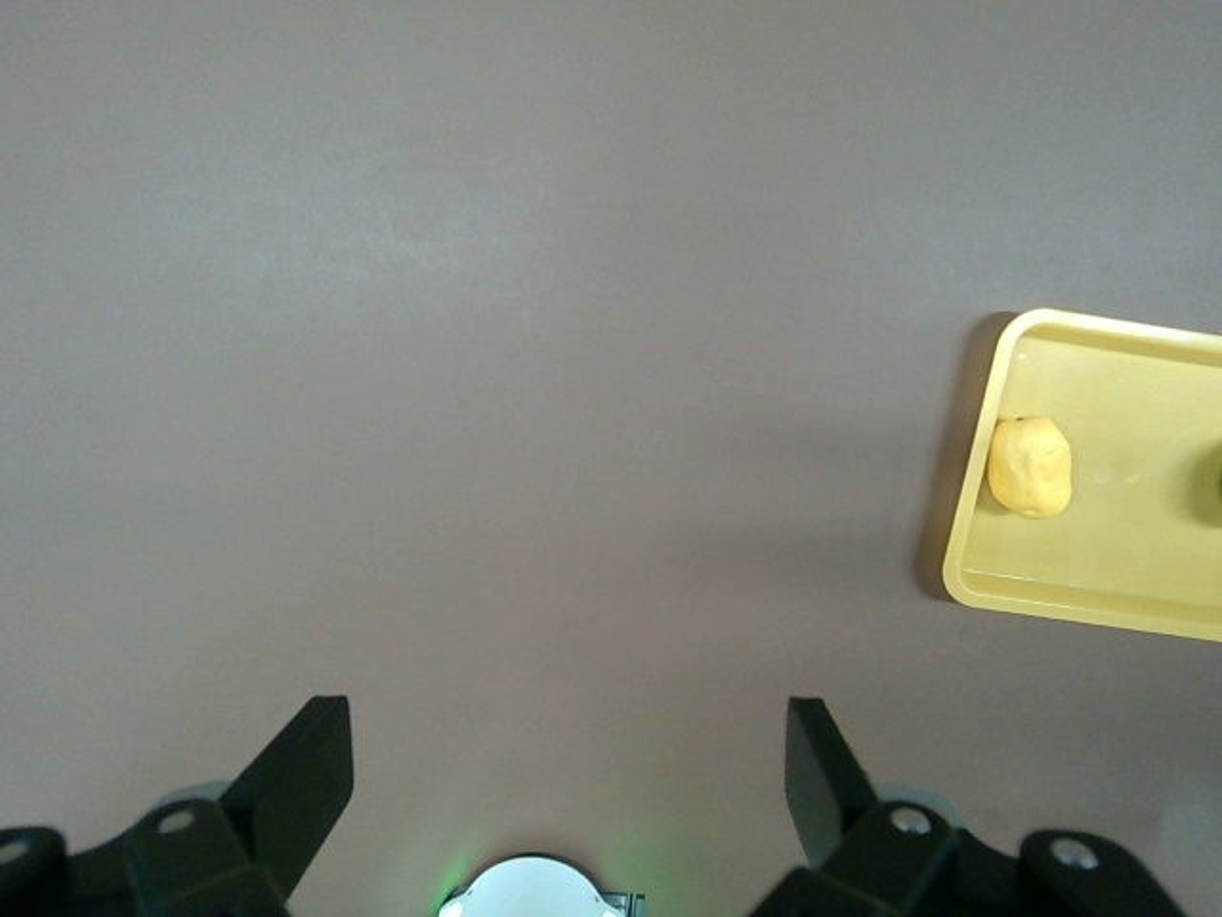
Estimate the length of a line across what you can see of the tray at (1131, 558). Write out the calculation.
Actual span: about 26.1 cm
Edge pixels: (1079, 621), (1120, 322)
Span in pixels = sqrt((1120 - 1079)^2 + (621 - 322)^2) = 302 px
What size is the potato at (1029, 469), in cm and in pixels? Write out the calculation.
Actual span: about 8.3 cm
Edge pixels: (1029, 417), (1029, 516)
Span in pixels = 516 - 417 = 99 px
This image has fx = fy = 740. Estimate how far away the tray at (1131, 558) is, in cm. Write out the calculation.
Depth = focal length * actual span / span in pixels = 740 * 26.1 / 302 = 64.0 cm
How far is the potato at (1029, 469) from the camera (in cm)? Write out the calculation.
Depth = focal length * actual span / span in pixels = 740 * 8.3 / 99 = 62.0 cm
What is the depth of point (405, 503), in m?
0.653
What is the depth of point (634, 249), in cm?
61.2
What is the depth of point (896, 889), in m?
0.089
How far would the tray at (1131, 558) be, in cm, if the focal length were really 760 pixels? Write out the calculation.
Depth = focal length * actual span / span in pixels = 760 * 26.1 / 302 = 65.7 cm
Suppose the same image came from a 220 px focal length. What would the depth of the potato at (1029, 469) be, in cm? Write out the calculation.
Depth = focal length * actual span / span in pixels = 220 * 8.3 / 99 = 18.4 cm
